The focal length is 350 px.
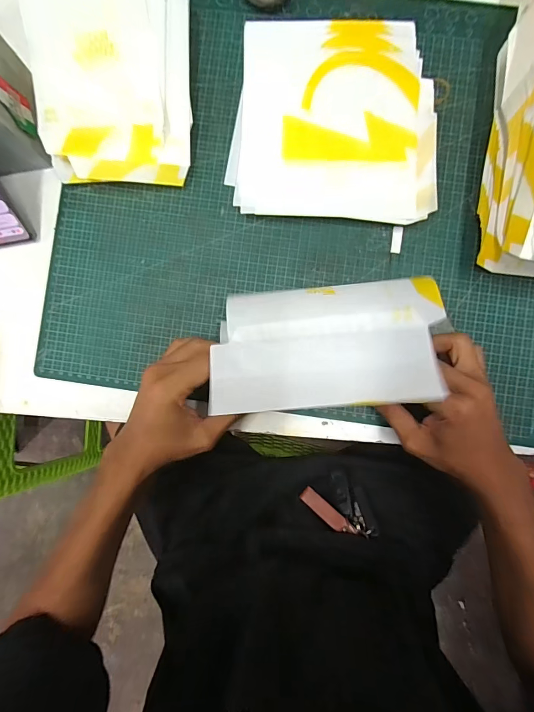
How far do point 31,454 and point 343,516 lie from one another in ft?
3.274

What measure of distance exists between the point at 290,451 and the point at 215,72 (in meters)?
0.511

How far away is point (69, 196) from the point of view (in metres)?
0.376

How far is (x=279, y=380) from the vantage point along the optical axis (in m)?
0.267

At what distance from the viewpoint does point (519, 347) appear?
363 millimetres

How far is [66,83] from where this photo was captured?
337 millimetres

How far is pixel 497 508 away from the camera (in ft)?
1.002

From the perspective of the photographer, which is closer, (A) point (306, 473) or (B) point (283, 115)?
(B) point (283, 115)

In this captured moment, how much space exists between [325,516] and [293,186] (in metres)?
0.396

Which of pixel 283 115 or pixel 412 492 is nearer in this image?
pixel 283 115

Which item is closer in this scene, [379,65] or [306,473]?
[379,65]

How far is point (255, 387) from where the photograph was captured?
10.43 inches

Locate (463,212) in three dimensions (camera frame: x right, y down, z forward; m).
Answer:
(0.202, -0.148, 0.366)

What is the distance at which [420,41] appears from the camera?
371 millimetres

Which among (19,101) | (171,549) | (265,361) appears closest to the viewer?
(265,361)

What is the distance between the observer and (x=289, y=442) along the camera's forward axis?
610 millimetres

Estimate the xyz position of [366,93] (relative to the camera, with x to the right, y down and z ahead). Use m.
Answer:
(0.102, -0.269, 0.364)

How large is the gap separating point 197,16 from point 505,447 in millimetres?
526

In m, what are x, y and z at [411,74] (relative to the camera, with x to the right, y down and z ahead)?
(0.149, -0.289, 0.364)

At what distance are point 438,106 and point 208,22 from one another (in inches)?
10.19

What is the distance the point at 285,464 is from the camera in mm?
491

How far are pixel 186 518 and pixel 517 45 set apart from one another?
24.01 inches

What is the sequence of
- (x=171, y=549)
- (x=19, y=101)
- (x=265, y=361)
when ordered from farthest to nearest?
(x=171, y=549) > (x=19, y=101) > (x=265, y=361)
